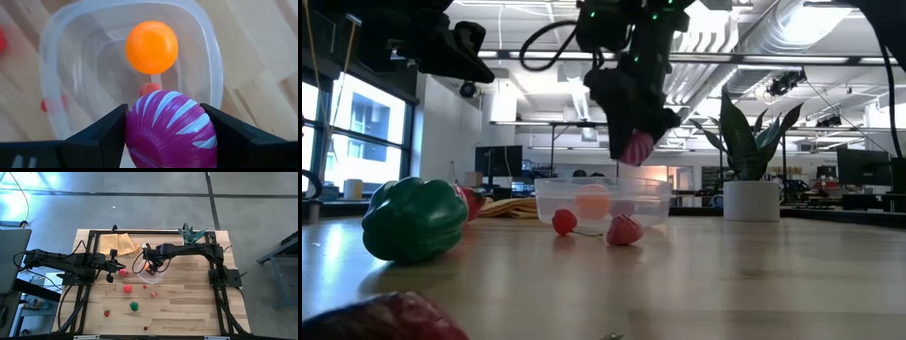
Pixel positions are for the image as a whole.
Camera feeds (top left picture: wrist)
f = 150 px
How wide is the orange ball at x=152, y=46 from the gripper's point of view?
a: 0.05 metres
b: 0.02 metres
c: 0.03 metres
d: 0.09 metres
a

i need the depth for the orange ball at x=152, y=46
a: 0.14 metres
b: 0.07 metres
a

